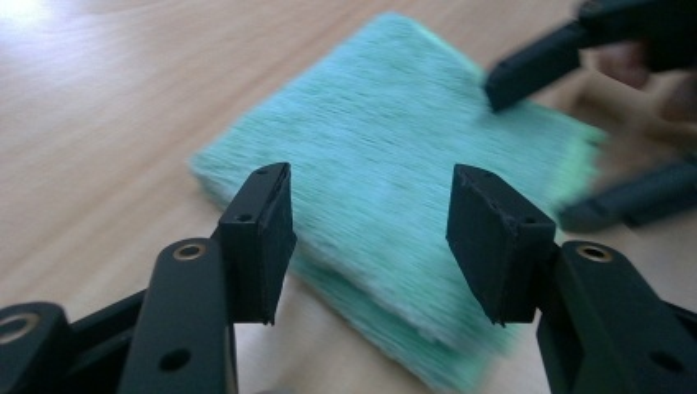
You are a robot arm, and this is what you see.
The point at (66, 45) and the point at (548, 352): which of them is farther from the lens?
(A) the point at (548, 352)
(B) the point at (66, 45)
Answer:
B
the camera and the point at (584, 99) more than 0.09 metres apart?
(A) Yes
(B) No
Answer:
A
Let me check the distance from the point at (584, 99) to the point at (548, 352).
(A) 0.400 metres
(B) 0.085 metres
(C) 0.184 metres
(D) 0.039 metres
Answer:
C
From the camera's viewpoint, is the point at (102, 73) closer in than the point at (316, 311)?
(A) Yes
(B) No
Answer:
B
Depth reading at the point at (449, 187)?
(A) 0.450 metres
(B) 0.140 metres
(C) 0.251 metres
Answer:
B
